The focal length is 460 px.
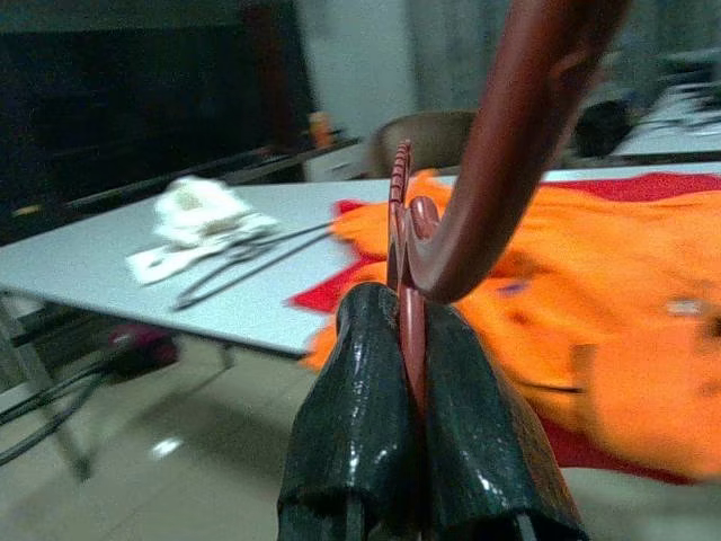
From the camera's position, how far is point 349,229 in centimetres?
69.8

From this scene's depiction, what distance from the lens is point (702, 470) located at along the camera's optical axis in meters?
0.231

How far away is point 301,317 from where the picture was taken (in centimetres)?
50.6

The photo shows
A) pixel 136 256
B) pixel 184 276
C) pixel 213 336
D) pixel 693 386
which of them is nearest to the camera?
pixel 693 386

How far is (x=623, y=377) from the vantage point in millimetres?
265

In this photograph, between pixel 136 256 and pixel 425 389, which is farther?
pixel 136 256

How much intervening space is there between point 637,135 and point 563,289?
100.8cm

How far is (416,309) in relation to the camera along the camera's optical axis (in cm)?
7.7

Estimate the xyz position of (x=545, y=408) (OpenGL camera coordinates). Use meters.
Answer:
(0.110, -0.084, -0.274)

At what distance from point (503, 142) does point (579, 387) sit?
0.265 metres

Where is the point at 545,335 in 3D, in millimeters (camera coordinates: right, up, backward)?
(122, -45, -306)

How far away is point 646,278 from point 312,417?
310 millimetres

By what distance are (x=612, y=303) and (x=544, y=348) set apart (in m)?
0.052

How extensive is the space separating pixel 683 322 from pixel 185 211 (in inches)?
29.60

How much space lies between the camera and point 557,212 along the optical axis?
0.503 metres

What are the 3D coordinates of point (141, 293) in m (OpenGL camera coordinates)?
(-0.325, -0.037, -0.667)

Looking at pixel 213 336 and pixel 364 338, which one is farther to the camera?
pixel 213 336

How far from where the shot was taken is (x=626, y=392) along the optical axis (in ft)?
0.849

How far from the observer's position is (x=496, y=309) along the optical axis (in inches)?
13.36

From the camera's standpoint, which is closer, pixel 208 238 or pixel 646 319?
pixel 646 319

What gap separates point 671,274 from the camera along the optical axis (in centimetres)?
30.0

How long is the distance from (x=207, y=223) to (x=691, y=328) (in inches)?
27.68

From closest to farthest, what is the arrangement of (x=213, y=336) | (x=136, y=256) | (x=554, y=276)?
(x=554, y=276) < (x=213, y=336) < (x=136, y=256)
